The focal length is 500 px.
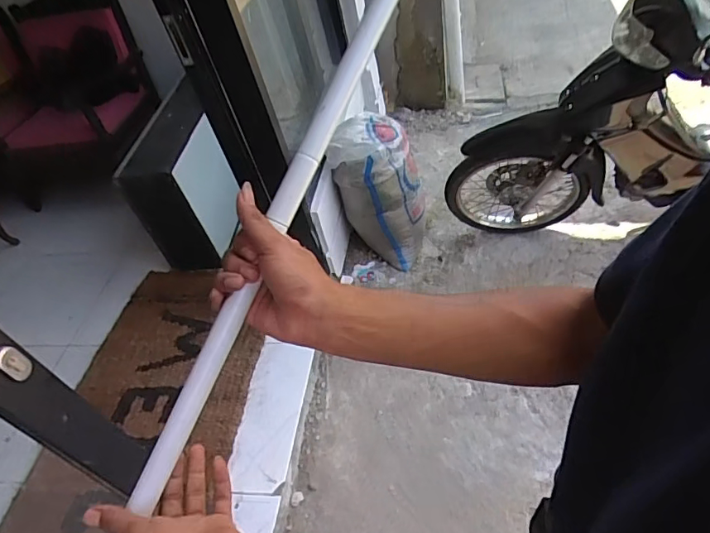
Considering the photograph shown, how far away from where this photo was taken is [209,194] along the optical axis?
1706 mm

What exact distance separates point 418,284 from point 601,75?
0.933 meters

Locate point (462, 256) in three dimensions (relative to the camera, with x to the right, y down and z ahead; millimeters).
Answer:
(432, -42, 2007)

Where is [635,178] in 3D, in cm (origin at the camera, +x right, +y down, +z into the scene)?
(94.6, -29.6, 163.8)

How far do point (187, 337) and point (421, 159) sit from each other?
4.669 ft

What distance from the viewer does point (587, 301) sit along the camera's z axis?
41.8 cm

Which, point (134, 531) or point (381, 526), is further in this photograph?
point (381, 526)

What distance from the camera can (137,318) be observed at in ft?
6.321

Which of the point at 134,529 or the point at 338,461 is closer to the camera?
the point at 134,529

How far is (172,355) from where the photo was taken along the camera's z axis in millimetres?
1799

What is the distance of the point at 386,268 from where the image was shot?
6.554ft

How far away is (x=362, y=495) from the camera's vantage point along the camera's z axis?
143.9cm

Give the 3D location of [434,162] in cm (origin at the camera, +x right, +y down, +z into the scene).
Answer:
(40.8, -52.9, 253.0)

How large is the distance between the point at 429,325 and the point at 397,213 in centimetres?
148.4

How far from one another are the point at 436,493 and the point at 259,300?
3.870 ft

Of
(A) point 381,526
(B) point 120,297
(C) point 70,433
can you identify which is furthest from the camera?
(B) point 120,297

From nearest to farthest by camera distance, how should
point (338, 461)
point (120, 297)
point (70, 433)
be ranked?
1. point (70, 433)
2. point (338, 461)
3. point (120, 297)

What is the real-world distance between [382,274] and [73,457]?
128.5cm

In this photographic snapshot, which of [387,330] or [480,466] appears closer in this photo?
[387,330]

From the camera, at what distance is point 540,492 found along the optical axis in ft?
4.410

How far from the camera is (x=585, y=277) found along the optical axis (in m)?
1.796

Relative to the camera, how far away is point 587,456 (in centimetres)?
36.5

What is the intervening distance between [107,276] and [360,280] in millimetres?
1002
